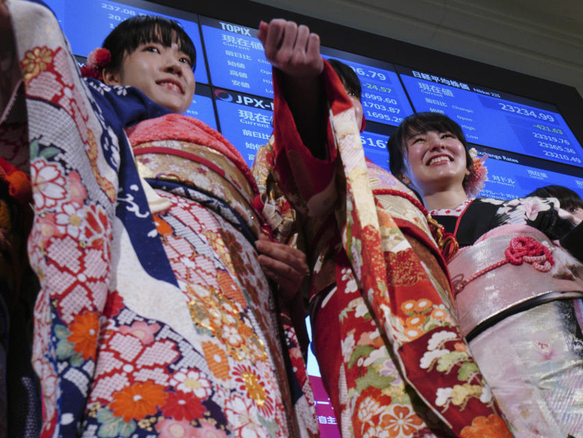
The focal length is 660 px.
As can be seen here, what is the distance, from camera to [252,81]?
108 inches

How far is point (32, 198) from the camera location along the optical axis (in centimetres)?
90

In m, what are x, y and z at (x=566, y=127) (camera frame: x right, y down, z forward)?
(1.50, -0.50, 3.60)

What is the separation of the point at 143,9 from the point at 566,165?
2.14m

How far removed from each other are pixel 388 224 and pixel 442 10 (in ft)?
9.90

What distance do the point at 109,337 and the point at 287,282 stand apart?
1.31 ft

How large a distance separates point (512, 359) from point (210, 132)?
2.10 ft

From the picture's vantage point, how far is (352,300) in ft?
3.38

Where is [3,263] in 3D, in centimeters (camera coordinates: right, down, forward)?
(-37, 6, 86)

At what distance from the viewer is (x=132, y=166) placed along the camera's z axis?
0.90m

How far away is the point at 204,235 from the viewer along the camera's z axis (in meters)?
0.92

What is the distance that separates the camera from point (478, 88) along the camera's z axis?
3.49m

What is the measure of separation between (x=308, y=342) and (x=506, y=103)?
2691 mm

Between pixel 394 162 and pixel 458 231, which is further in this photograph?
pixel 394 162

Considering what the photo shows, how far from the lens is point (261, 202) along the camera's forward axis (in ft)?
3.85

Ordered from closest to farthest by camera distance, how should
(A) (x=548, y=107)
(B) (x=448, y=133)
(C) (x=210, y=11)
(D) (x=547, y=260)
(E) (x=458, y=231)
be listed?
1. (D) (x=547, y=260)
2. (E) (x=458, y=231)
3. (B) (x=448, y=133)
4. (C) (x=210, y=11)
5. (A) (x=548, y=107)

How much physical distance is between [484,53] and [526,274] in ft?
9.91

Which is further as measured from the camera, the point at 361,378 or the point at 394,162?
the point at 394,162

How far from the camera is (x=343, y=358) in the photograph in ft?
3.30

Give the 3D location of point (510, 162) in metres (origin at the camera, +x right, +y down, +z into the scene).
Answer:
(1.04, -0.27, 3.14)

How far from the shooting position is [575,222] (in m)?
1.44

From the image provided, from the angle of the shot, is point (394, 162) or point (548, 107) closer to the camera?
point (394, 162)

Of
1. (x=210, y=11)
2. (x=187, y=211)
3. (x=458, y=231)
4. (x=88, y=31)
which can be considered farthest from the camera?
(x=210, y=11)
